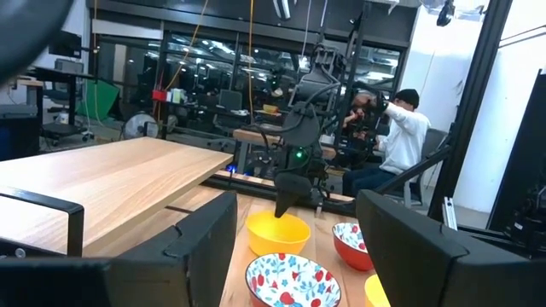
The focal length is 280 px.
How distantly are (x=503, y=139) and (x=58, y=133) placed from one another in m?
5.507

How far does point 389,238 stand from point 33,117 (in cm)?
392.5

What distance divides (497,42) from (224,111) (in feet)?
12.982

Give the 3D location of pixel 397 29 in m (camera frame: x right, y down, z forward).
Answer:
(1.833, -1.888, 4.074)

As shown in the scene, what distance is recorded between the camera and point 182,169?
15.92 inches

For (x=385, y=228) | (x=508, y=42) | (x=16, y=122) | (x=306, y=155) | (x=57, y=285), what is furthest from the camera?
(x=508, y=42)

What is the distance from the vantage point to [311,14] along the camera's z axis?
4.244m

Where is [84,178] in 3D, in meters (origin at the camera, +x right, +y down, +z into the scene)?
(-0.212, 0.025, 0.304)

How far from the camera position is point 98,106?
13.764ft

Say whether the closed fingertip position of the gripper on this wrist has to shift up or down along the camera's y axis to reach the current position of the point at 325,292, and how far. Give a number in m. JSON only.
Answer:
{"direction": "down", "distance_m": 0.161}

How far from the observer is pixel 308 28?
4.266 m

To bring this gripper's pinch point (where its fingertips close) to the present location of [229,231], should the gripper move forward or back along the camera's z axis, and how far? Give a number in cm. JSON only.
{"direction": "back", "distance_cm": 1.8}

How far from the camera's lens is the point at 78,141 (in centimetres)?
371.0

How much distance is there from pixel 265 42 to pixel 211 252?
15.096 feet

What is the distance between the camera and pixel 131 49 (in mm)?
4336

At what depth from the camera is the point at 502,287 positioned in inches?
1.86

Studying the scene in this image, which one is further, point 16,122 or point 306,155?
point 16,122

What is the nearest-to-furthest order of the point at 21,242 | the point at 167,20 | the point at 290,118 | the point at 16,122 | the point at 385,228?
1. the point at 385,228
2. the point at 21,242
3. the point at 290,118
4. the point at 16,122
5. the point at 167,20

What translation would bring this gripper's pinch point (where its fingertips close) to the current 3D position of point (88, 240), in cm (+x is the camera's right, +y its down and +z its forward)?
(-14.6, 4.2, 9.0)

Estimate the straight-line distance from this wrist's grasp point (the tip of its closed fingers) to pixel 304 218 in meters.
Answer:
0.596

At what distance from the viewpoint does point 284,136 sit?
47.0cm

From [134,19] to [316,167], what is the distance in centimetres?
477.9

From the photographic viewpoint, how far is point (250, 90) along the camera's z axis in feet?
14.273

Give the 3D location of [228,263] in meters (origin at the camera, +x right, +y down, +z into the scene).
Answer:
(-0.016, 0.036, 0.093)

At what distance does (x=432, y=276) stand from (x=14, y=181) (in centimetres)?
35.5
